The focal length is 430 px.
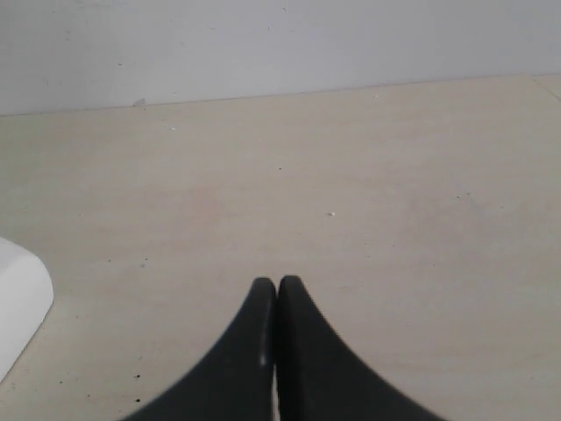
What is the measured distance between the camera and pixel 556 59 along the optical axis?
0.652 meters

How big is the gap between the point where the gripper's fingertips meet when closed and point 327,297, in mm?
219

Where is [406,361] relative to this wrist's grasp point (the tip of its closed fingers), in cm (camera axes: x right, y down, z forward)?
(8.3, 7.7, 16.2)

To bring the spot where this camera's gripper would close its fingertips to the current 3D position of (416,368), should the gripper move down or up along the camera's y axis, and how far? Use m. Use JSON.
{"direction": "down", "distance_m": 0.080}

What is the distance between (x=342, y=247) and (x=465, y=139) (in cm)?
24.2

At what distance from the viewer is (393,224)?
15.62 inches

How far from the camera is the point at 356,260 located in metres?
0.361

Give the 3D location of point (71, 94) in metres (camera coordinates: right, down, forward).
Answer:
(-0.318, -0.151, 0.667)

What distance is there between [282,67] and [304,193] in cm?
27.6

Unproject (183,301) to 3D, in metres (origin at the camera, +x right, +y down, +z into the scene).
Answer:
(-0.075, 0.085, 0.340)

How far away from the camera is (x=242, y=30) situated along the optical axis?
0.617m

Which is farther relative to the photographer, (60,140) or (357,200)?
(60,140)

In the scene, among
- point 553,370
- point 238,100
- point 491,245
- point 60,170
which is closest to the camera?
point 553,370

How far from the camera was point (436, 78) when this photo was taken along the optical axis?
666mm

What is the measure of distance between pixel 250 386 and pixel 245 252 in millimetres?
316

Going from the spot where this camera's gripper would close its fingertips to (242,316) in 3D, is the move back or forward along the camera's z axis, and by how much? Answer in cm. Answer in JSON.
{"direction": "back", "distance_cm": 2.7}

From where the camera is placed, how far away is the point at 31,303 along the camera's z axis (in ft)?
1.037

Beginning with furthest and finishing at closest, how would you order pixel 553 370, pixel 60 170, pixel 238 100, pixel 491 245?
pixel 238 100 > pixel 60 170 > pixel 491 245 > pixel 553 370

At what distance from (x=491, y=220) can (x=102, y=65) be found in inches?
22.03

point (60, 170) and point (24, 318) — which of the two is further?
point (60, 170)

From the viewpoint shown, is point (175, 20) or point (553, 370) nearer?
point (553, 370)

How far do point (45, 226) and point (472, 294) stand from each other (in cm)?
39.7

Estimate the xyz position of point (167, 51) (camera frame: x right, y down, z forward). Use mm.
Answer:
(-163, -206, 634)

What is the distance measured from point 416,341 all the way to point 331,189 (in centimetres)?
19.2

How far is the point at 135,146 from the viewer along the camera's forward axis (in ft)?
1.875

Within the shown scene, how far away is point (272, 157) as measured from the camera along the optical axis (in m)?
0.518

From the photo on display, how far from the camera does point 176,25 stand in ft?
2.011
